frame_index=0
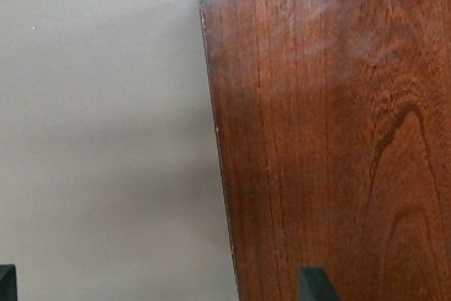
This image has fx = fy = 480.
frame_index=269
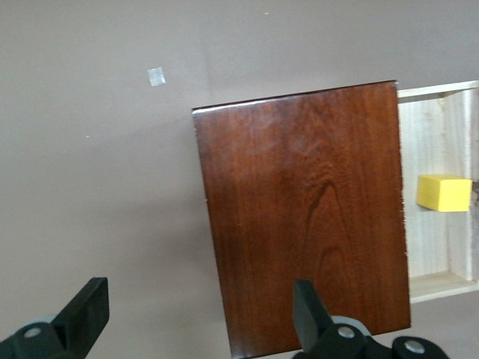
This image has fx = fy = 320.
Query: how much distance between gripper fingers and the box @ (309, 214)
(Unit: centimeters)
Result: 26.8 cm
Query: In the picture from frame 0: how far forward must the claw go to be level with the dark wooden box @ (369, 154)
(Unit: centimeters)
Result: 22.6 cm
